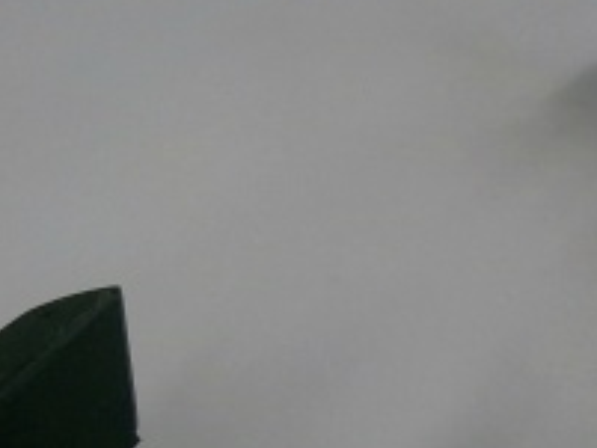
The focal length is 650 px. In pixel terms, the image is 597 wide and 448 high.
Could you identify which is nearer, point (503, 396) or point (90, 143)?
point (503, 396)

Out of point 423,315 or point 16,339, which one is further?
point 423,315

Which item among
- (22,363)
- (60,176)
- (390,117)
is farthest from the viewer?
(390,117)

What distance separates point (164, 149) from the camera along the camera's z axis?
1.024 ft

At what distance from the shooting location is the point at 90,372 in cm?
8.2

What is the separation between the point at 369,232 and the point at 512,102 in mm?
150

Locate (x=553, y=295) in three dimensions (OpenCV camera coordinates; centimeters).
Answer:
(10.8, 3.0, 25.9)

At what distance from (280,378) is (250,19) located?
261 mm

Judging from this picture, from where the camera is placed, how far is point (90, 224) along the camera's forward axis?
0.896 feet

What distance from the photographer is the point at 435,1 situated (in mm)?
456

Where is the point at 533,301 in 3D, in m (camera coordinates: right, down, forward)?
(0.098, 0.032, 0.257)

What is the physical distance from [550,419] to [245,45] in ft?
0.889

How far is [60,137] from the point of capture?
312mm

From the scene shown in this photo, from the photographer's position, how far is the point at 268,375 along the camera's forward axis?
224 mm

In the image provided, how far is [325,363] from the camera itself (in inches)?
8.99

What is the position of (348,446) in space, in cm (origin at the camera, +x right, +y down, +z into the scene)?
(1.7, 7.2, 20.5)

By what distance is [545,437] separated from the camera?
0.688 feet

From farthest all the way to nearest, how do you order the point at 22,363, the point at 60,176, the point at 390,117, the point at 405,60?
1. the point at 405,60
2. the point at 390,117
3. the point at 60,176
4. the point at 22,363

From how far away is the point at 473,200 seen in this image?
0.301m

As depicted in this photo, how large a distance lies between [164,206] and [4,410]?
0.721ft

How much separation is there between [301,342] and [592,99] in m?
0.259

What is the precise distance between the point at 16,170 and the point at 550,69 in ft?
1.011
